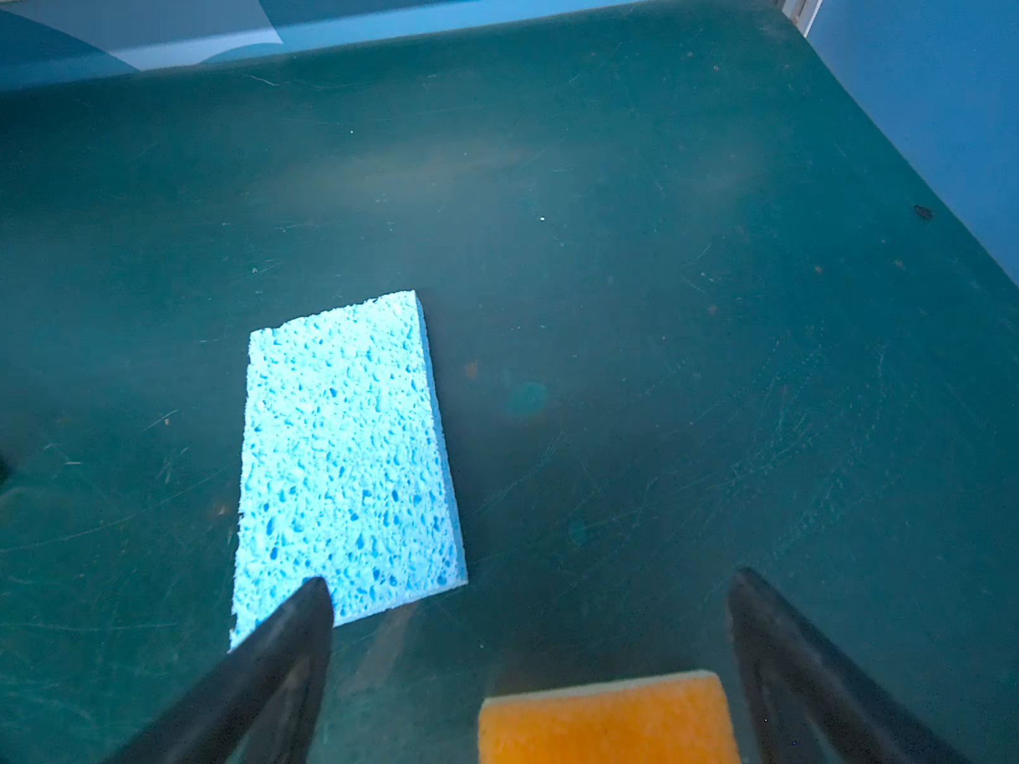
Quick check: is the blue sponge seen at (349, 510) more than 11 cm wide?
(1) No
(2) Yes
1
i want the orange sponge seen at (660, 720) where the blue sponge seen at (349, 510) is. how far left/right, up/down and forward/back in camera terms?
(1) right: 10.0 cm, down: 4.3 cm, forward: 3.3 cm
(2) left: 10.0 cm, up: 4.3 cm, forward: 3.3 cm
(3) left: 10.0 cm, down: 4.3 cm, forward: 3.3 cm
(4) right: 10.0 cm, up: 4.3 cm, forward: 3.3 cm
2
